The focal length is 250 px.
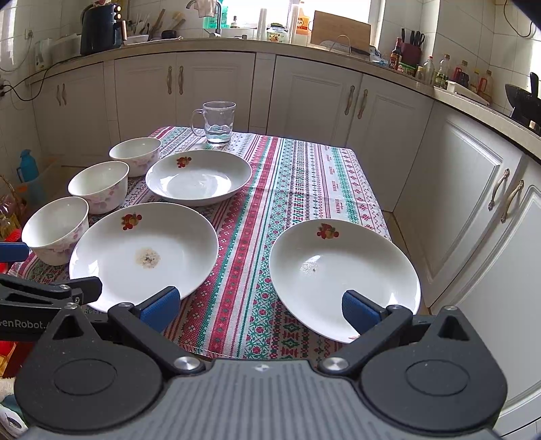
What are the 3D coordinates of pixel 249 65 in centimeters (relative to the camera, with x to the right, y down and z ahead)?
(-5.3, -73.9, 92.9)

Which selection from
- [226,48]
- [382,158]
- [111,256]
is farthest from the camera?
[382,158]

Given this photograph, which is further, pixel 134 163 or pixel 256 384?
pixel 134 163

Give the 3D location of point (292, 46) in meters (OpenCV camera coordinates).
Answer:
(0.126, -0.768, 0.822)

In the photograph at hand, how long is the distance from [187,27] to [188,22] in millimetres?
38

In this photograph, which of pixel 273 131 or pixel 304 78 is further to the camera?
pixel 273 131

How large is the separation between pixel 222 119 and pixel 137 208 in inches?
12.99

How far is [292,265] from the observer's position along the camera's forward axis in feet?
0.974

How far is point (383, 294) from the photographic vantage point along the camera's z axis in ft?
0.907

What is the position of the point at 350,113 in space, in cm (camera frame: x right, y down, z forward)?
(40.1, -54.7, 100.7)

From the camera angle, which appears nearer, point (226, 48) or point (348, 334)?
point (348, 334)

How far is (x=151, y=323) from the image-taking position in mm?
100

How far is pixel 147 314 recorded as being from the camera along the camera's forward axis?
0.098 m

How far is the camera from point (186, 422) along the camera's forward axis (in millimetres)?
37

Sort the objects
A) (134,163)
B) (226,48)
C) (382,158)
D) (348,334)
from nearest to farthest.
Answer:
1. (348,334)
2. (134,163)
3. (226,48)
4. (382,158)

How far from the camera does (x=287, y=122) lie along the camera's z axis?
1.086 m

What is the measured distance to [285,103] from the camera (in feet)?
3.374

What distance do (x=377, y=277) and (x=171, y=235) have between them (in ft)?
0.899

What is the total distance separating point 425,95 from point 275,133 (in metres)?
0.757

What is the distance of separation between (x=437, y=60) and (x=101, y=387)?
161.7cm

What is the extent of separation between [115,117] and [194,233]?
1.276 m

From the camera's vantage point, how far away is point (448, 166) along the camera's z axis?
2.575 ft

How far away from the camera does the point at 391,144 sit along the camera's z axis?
41.41 inches
